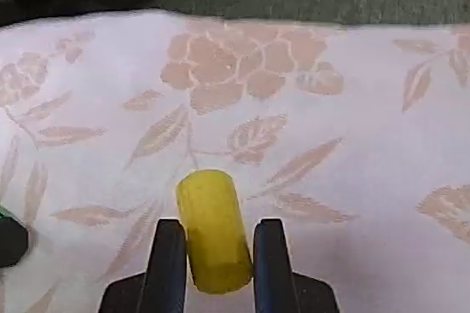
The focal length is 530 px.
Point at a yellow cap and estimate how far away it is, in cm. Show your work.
Pixel: (214, 244)
Edge pixels: (200, 170), (227, 293)
Apparent size = √((227 − 200)² + (293 − 170)²) = 126 px
Real size ≈ 3.2 cm
Depth = focal length × real size / apparent size = 530 × 3.2 / 126 = 13.5 cm
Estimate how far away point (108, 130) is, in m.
0.207
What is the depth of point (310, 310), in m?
0.087
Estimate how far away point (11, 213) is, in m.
0.196
